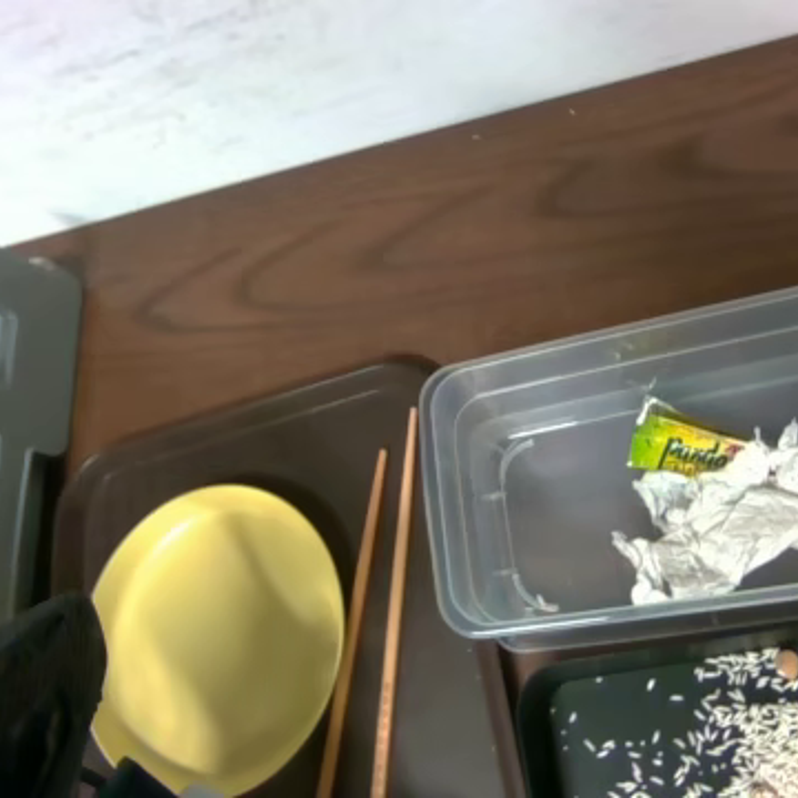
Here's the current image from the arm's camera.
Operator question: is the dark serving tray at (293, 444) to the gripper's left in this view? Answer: yes
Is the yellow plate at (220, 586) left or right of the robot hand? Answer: left
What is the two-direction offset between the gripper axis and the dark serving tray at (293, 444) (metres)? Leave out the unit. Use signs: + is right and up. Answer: (-0.11, -0.16)
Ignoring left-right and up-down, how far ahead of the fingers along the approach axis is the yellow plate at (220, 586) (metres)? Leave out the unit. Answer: 0.30
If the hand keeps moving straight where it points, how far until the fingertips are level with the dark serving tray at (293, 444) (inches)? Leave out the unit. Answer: 14
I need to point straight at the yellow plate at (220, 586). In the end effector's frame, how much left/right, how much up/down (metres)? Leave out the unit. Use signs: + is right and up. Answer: (-0.15, -0.24)
